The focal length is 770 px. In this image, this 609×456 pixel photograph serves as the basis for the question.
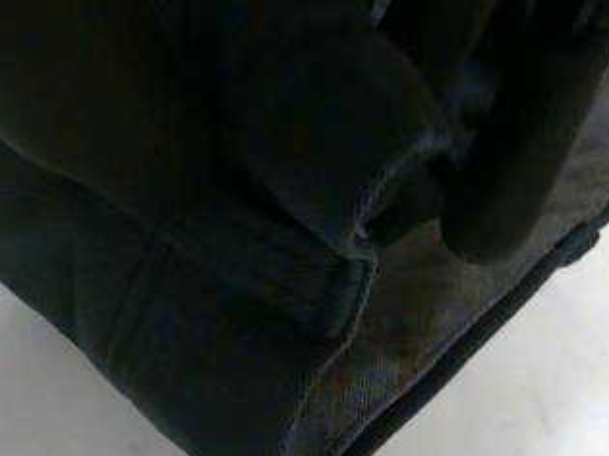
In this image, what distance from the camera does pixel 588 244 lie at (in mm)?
229

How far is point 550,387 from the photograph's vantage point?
0.653ft

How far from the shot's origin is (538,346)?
0.204 m

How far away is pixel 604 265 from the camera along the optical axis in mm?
230

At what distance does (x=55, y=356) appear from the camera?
14.8 centimetres

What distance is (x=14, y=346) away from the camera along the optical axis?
0.145 m

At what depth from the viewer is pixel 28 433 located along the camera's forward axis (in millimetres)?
139

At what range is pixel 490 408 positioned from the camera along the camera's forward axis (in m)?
0.188

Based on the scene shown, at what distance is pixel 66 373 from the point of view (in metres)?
0.147
